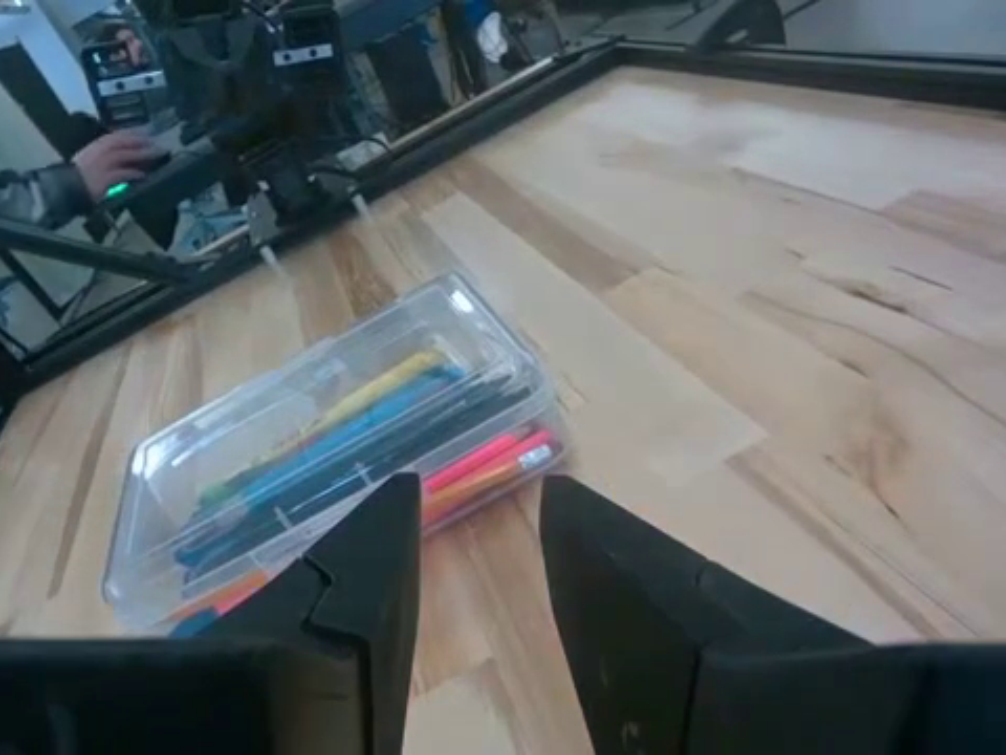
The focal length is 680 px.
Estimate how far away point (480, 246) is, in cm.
50.7
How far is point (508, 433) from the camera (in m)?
0.302
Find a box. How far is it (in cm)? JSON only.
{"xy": [418, 395], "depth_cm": 34.2}
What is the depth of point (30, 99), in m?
4.309
